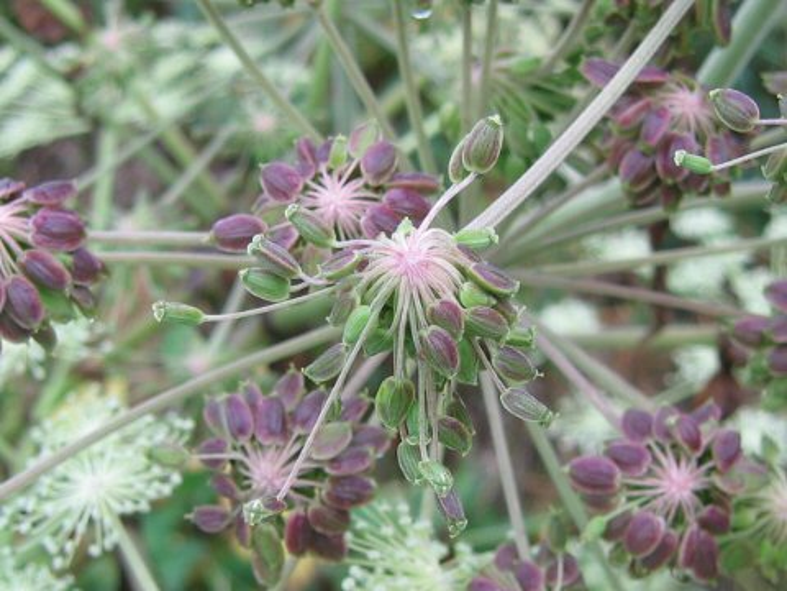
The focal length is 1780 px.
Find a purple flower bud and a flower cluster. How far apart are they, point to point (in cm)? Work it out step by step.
Purple flower bud: at (594, 475), depth ≈ 22.4 cm
Flower cluster: at (272, 465), depth ≈ 22.4 cm
Difference in the image plane ≈ 4.0 cm
Depth difference = 22.4 − 22.4 = 0.0 cm
Straight-line distance = √(difference in the image plane² + depth difference²) = √(4.0² + 0.0²) = 4.0 cm
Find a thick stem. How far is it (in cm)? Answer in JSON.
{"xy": [505, 467], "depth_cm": 23.2}
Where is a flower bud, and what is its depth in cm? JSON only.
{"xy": [484, 145], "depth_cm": 19.5}
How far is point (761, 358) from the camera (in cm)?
23.8
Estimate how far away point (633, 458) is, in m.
0.224
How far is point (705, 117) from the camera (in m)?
0.226
